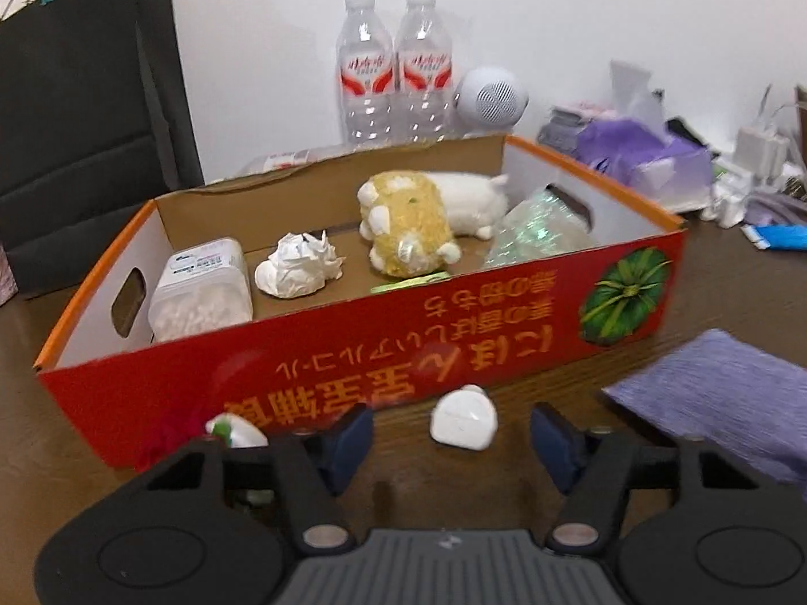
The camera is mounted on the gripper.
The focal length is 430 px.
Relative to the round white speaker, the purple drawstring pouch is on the right in the image.
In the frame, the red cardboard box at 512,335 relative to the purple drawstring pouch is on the left.
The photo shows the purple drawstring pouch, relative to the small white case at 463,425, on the right.
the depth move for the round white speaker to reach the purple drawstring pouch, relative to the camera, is closer
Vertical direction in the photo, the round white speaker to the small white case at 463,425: down.
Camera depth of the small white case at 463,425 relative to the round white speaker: closer.
